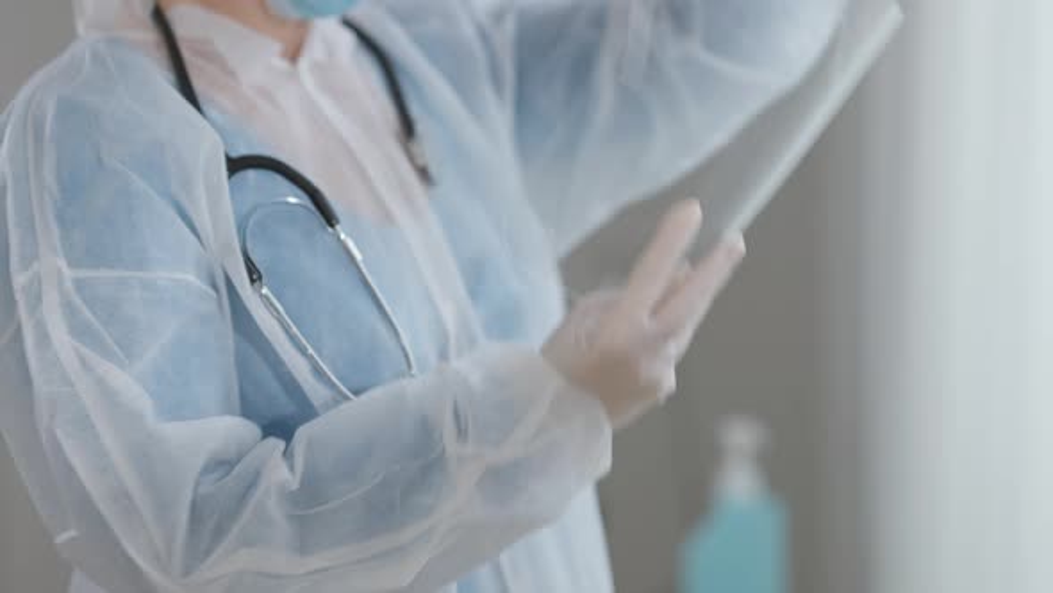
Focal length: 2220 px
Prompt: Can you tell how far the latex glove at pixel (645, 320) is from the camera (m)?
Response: Looks like 1.640 meters.

